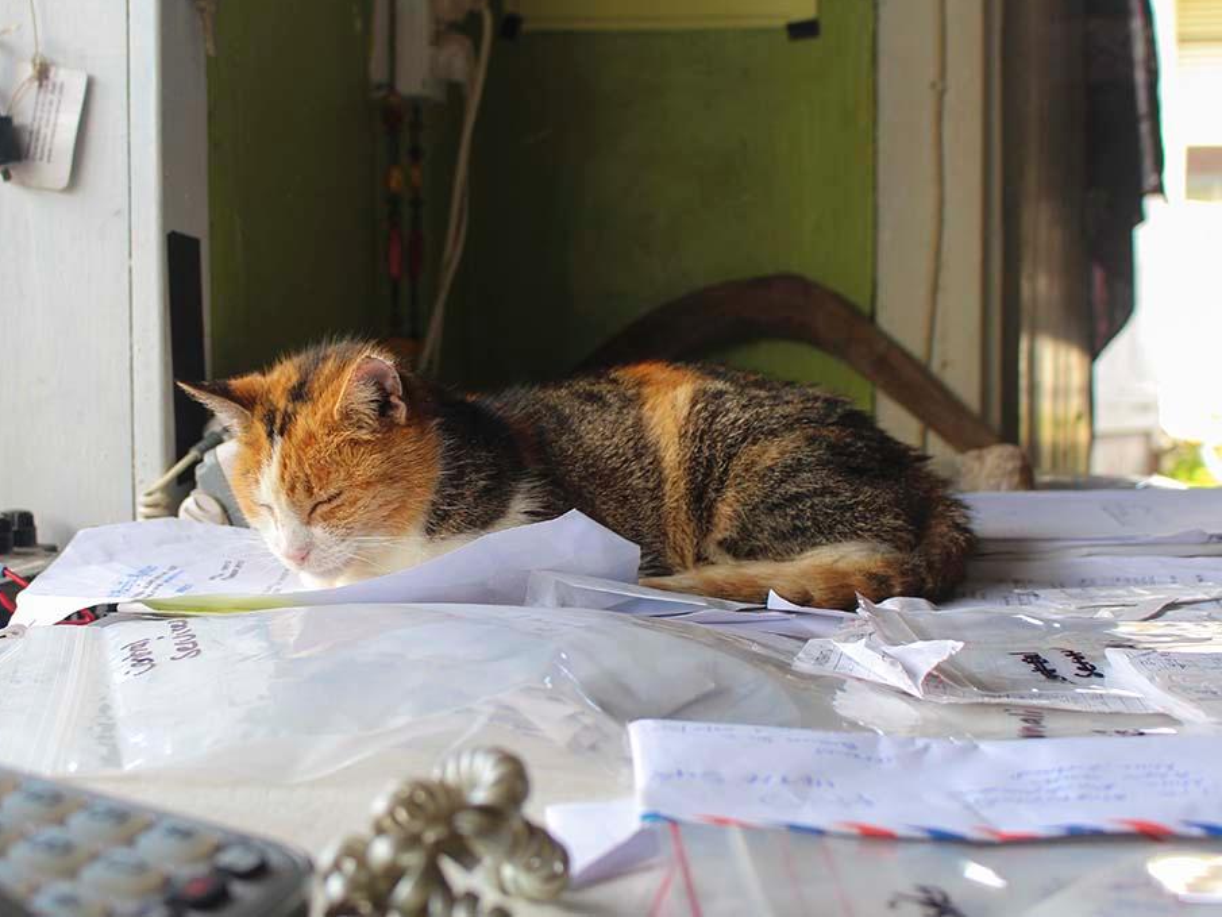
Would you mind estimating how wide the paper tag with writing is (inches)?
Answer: The real-world width of the paper tag with writing is close to 1.3 inches.
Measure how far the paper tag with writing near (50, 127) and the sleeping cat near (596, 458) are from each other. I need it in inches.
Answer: Measured in 3D, the distance from the paper tag with writing near (50, 127) to the sleeping cat near (596, 458) is 12.5 inches.
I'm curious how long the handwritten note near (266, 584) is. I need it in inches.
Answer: Taking its longest dimension, the handwritten note near (266, 584) measures about 9.9 inches.
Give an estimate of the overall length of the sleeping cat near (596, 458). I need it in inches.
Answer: The true length of the sleeping cat near (596, 458), not its pixel size, is 14.2 inches.
